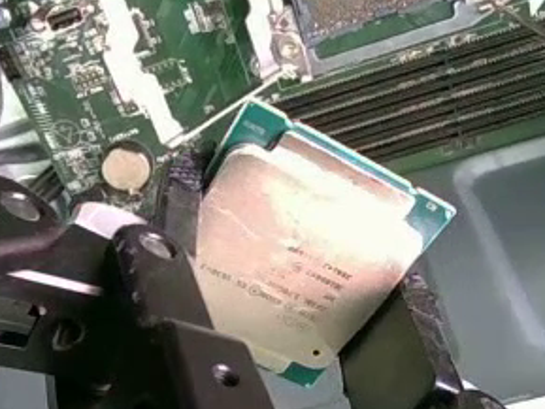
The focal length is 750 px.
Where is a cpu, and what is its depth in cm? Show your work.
Position in the image: (306, 262)
Edge pixels: (203, 200), (384, 301)
Span in the image = sqrt((384 - 203)^2 + (301 - 200)^2) = 207 px
Actual span: about 4.1 cm
Depth = focal length * actual span / span in the image = 750 * 4.1 / 207 = 14.9 cm
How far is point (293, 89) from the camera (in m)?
0.292
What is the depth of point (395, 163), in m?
0.308
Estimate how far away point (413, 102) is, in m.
0.292
